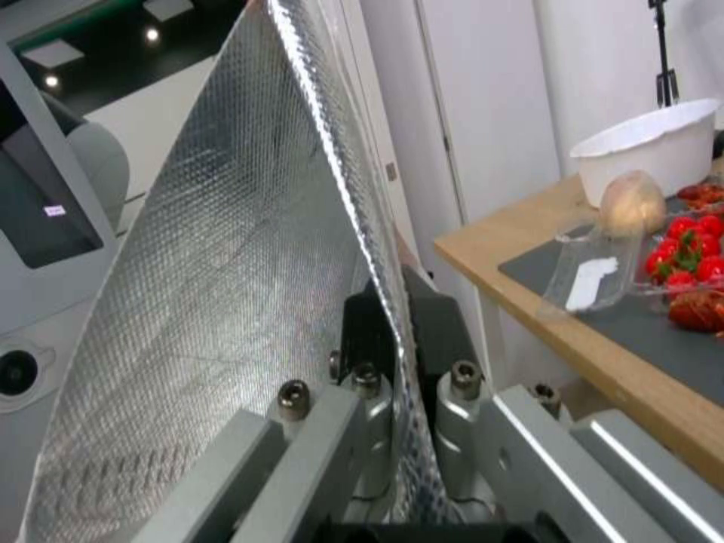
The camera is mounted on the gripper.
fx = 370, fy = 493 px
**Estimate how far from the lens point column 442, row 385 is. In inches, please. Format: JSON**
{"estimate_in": 3.9}

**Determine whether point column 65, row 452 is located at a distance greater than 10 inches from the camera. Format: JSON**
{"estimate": false}

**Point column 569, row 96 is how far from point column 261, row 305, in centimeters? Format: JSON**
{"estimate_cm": 140.7}

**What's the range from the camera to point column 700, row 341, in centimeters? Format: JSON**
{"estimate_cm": 32.9}

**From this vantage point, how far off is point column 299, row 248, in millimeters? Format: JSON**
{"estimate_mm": 184}

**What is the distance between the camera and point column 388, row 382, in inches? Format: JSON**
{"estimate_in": 4.1}

